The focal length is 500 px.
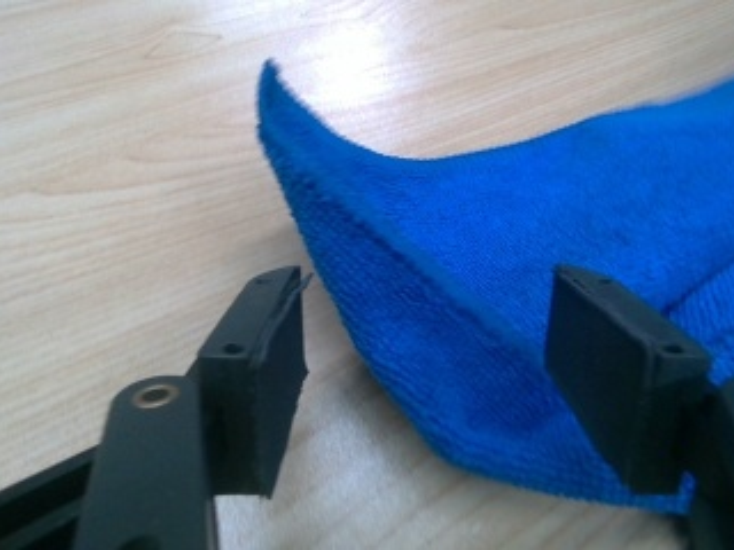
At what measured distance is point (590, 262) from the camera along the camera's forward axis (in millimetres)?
140

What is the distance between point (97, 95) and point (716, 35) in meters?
0.278

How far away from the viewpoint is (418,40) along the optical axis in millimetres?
216

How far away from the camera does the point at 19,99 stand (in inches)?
7.06

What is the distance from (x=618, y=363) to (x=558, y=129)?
0.129m

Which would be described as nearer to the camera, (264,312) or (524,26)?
(264,312)

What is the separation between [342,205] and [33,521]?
87mm

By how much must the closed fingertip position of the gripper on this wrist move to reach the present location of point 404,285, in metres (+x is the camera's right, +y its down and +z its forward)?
(-0.002, -0.005, 0.006)

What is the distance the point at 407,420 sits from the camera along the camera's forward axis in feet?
0.389

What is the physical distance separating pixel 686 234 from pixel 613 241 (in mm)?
24

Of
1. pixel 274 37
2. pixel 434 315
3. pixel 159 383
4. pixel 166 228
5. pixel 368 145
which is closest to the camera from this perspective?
pixel 159 383

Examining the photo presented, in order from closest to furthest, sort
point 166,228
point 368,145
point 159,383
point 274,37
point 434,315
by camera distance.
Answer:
point 159,383
point 434,315
point 166,228
point 368,145
point 274,37

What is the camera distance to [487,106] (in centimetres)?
19.5

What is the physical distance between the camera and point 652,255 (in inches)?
5.50

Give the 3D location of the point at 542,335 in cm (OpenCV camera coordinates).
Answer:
(4.3, 1.5, 12.2)

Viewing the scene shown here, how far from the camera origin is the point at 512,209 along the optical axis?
15.6cm

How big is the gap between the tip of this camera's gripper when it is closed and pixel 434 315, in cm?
0.7

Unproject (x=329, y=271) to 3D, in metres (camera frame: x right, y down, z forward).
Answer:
(-0.009, -0.001, 0.116)

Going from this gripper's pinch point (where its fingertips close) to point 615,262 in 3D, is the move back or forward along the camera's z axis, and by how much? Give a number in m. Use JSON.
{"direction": "forward", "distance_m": 0.026}

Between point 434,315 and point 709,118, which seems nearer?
point 434,315

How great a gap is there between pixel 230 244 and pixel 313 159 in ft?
0.124

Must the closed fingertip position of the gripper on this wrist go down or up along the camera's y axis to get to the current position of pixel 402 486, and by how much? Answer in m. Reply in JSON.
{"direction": "down", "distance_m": 0.043}

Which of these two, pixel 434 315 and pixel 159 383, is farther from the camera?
pixel 434 315

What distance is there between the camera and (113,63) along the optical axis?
0.636ft

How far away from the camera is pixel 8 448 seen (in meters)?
0.116

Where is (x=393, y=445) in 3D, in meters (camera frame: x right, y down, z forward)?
(0.007, 0.042, 0.123)
